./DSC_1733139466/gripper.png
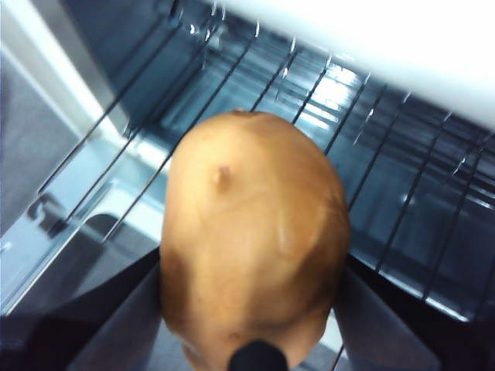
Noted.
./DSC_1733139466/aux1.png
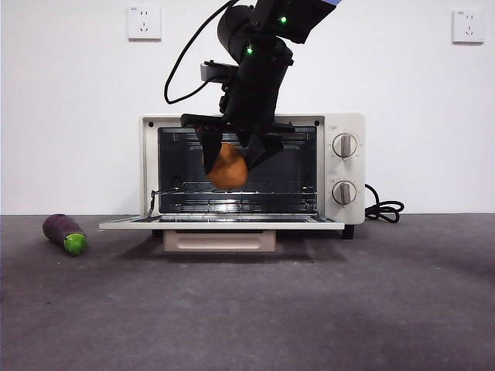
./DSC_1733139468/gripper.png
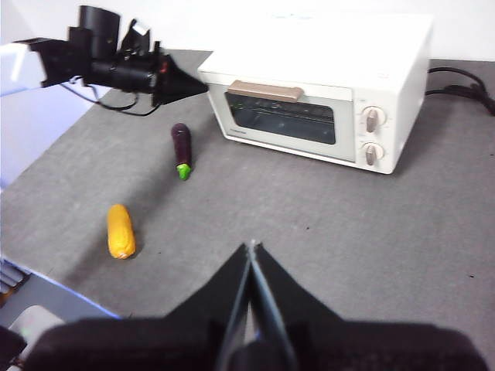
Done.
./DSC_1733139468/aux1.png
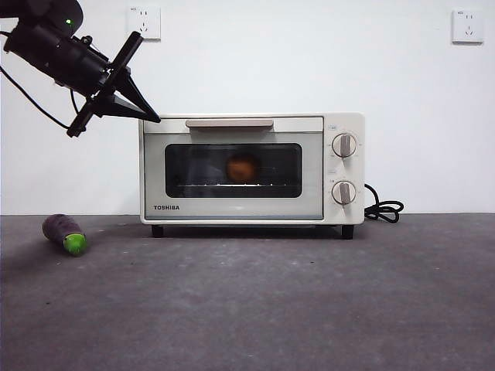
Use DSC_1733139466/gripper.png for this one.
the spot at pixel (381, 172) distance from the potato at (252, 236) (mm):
202
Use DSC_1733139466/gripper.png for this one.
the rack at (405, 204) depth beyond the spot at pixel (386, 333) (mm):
160
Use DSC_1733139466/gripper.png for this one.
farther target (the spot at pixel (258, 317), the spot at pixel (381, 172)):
spot at pixel (381, 172)
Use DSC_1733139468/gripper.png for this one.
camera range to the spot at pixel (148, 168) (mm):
811
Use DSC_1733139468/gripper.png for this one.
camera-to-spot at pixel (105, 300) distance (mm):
611
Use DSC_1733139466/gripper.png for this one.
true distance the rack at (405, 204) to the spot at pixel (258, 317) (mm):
197
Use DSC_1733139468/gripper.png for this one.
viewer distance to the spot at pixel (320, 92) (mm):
549
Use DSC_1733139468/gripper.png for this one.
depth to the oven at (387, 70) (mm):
511
